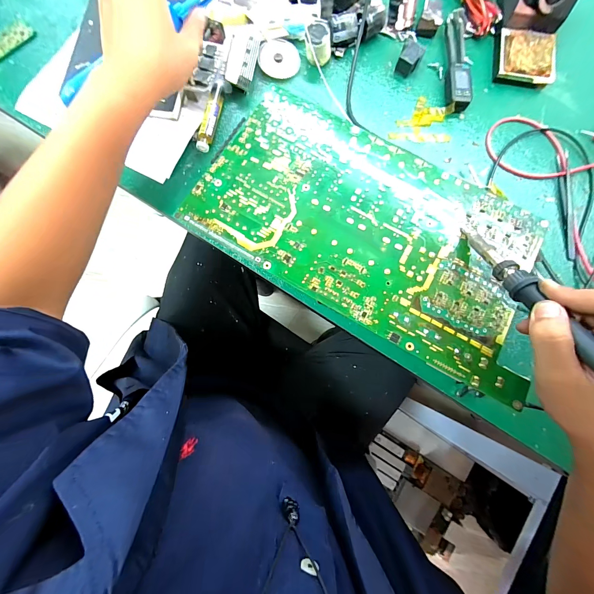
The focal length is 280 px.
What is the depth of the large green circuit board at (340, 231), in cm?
28.4
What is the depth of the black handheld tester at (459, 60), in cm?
36.0
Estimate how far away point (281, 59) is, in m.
0.356
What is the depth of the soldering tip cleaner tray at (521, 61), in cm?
36.2
